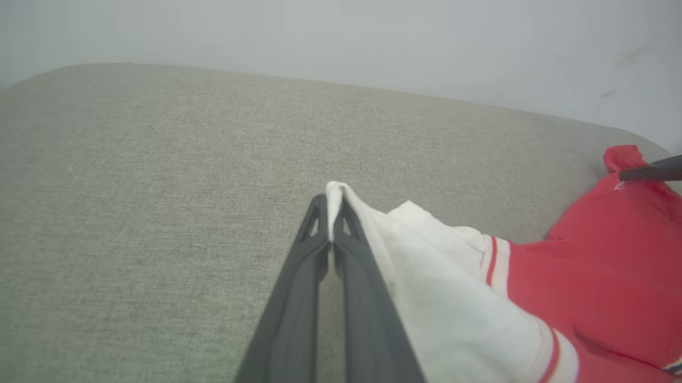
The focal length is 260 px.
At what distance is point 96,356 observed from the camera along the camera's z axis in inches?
4.50

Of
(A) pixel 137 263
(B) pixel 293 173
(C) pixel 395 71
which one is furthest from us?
(C) pixel 395 71

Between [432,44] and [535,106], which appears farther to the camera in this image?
[535,106]

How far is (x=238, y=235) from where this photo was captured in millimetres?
168

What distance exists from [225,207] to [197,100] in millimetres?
171

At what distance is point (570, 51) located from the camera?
1.826 feet

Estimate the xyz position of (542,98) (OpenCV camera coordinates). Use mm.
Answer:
(505, -213, 631)

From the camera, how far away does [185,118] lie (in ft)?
0.831

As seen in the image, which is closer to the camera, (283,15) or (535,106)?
(283,15)

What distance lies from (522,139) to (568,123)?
18.4 centimetres

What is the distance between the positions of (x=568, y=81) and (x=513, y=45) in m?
0.196

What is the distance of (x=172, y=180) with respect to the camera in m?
0.192

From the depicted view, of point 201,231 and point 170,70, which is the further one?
point 170,70

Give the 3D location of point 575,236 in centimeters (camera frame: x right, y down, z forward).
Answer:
(19.7, 4.5, 21.0)

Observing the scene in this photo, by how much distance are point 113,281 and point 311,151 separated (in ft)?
0.544

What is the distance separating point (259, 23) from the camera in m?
0.491

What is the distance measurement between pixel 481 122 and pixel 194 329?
0.386 m

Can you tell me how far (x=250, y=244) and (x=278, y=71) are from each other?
0.484 m

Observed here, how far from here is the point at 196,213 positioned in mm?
174

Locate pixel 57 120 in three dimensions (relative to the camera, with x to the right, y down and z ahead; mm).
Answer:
(-267, -59, 229)

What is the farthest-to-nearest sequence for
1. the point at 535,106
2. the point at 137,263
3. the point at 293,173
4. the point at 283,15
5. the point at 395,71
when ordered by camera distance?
the point at 535,106
the point at 395,71
the point at 283,15
the point at 293,173
the point at 137,263

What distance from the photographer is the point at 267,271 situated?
0.155 metres

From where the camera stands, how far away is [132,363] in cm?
11.5
